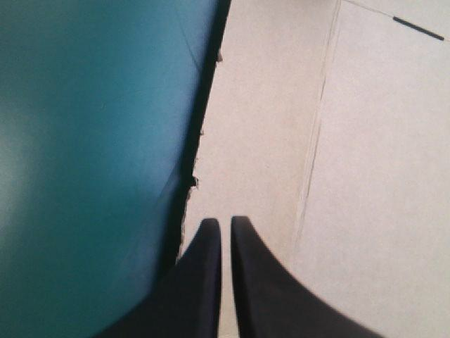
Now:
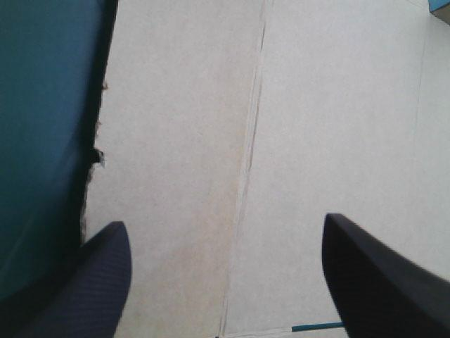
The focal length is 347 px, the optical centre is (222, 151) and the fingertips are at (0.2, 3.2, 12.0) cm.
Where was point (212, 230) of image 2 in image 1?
[274, 244]
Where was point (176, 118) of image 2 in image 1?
[249, 155]
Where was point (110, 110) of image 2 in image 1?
[204, 150]
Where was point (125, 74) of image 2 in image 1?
[215, 123]
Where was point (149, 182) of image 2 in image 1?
[228, 202]
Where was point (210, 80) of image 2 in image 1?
[277, 125]
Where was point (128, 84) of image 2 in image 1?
[217, 131]
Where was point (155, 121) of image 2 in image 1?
[234, 157]
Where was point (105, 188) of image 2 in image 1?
[198, 204]
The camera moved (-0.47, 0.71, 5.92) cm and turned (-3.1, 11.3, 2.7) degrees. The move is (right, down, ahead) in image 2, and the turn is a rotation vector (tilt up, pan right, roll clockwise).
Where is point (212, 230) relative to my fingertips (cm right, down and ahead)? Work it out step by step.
Same point in image 1: (274, 244)
Lens distortion: small
Corrected for the turn = (274, 244) rotated by (3.1, -11.3, -2.7) degrees = (209, 222)
Shift in y = 222 - 230 = -8 px, too small to triangulate
Depth by eye ≈ 20.3 cm
Right of the camera = (x - centre x) × depth / focal length = (212 - 222) × 20.3 / 347 = -0.6 cm
Down from the camera = (y - centre y) × depth / focal length = (230 - 151) × 20.3 / 347 = 4.6 cm
Offset = (right, down, depth) - fingertips = (-0.6, 4.6, 20.3) - (0.2, 3.2, 12.0) = (-0.8, 1.4, 8.3) cm
Between the fingers? no
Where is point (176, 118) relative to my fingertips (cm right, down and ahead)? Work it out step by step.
Same point in image 1: (249, 155)
Lens distortion: small
Corrected for the turn = (249, 155) rotated by (3.1, -11.3, -2.7) degrees = (180, 136)
Shift in y = 136 - 118 = 18 px
Pixels from centre = 136 - 151 = -15 px
Depth = (focal length × move down - pixels from centre × move ahead) / shift = (347 × 0.71 - (-15) × 5.92) / 18 = (246.37 - (-88.8)) / 18 = 335.17 / 18 = 18.6 cm
Right of the camera = (x - centre x) × depth / focal length = (176 - 222) × 18.6 / 347 = -2.5 cm
Down from the camera = (y - centre y) × depth / focal length = (118 - 151) × 18.6 / 347 = -1.8 cm
Offset = (right, down, depth) - fingertips = (-2.5, -1.8, 18.6) - (0.2, 3.2, 12.0) = (-2.7, -5.0, 6.6) cm
Between the fingers? no
